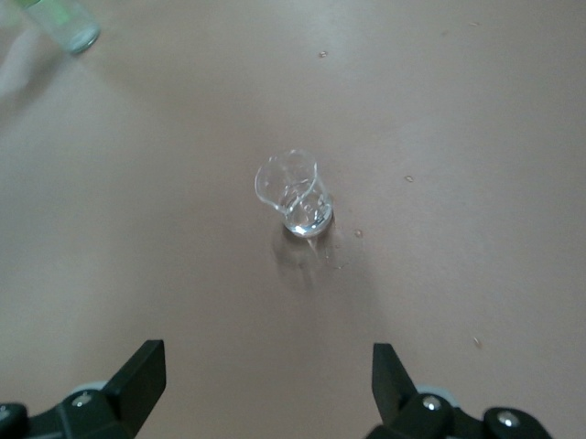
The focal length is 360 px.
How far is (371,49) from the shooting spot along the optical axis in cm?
36.5

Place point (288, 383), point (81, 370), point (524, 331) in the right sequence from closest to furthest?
point (524, 331) → point (288, 383) → point (81, 370)

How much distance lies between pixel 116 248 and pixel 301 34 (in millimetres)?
316

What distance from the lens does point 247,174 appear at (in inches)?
13.53

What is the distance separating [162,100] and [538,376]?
46.3 cm

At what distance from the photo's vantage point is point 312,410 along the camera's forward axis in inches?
9.19

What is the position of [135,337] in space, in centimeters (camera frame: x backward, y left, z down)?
(-30.4, 13.8, 10.0)

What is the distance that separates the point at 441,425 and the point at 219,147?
1.087 feet

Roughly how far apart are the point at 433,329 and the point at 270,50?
35.4 cm

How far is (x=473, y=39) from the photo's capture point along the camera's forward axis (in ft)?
1.074

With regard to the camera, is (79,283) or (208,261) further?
(79,283)

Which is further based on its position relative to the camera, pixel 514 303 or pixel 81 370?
pixel 81 370

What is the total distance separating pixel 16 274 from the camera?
1.280 ft

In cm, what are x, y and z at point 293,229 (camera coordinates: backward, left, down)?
(-28.7, 0.1, 0.7)

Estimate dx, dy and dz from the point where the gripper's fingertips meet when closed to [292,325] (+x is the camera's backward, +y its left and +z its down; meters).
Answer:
(-0.100, -0.009, 0.018)

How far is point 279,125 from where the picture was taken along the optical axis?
0.359 metres

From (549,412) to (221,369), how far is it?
0.209m

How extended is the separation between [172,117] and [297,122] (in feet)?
0.545

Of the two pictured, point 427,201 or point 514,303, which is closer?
point 514,303

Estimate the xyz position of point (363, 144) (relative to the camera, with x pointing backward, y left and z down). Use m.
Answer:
(-0.315, -0.061, -0.069)

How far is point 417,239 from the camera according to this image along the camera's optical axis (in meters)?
0.262

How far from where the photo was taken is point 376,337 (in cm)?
24.1

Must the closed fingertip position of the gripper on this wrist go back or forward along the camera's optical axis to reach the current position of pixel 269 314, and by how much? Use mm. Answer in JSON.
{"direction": "forward", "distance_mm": 110}

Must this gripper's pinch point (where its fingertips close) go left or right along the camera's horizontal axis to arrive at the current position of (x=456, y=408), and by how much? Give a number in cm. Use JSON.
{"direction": "right", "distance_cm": 5.9}

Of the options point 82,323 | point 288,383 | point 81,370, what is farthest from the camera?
point 82,323

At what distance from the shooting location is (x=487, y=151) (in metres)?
0.274

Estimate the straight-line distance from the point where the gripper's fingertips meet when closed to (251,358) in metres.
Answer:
0.110
